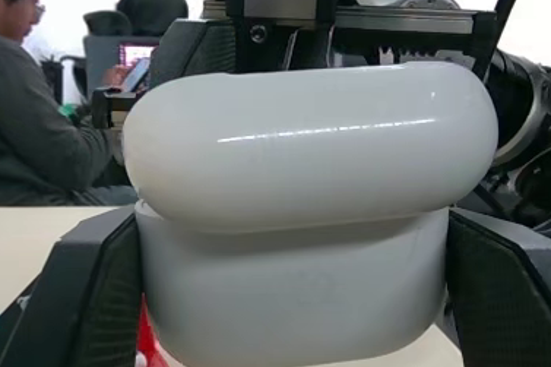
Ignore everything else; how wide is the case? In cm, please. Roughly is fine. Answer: 5
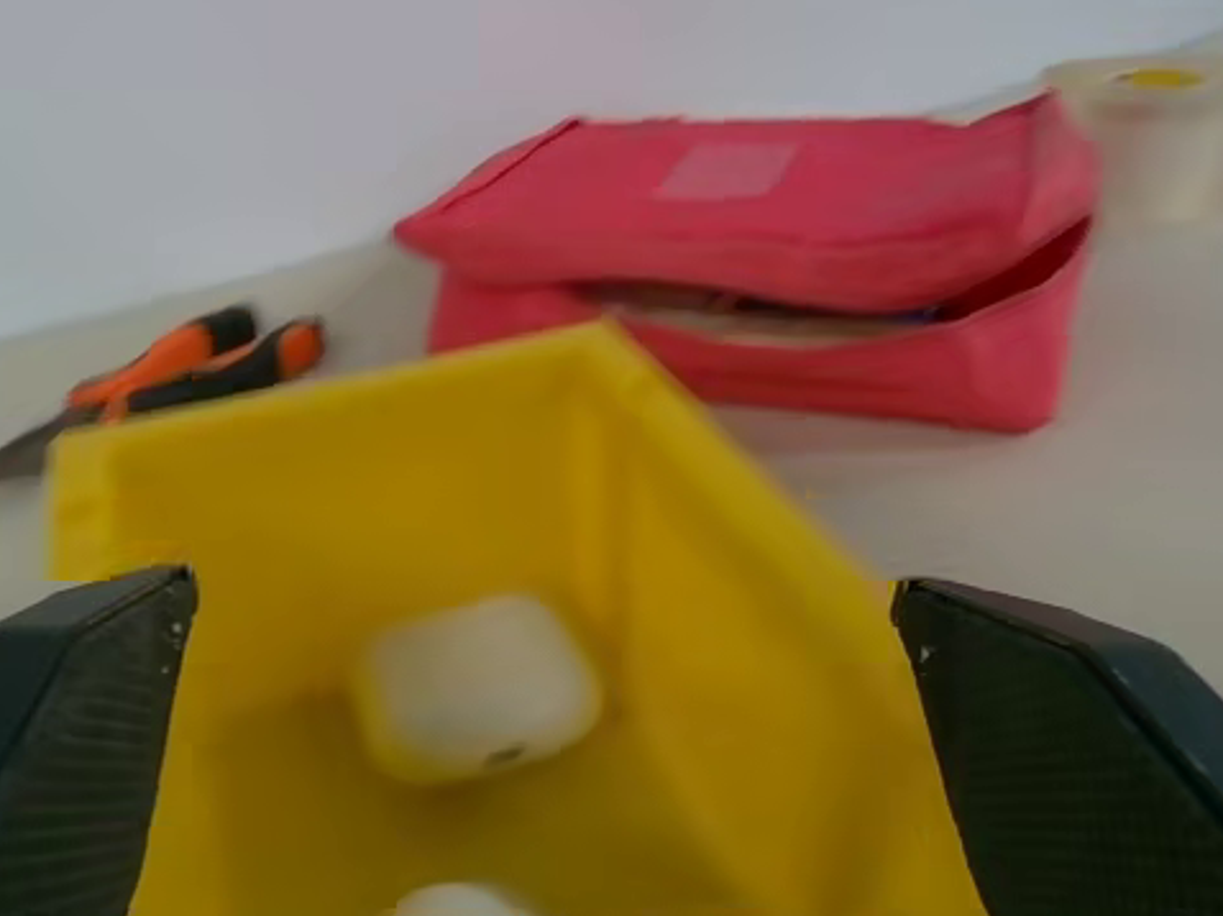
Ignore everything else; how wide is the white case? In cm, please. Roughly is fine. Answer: 5
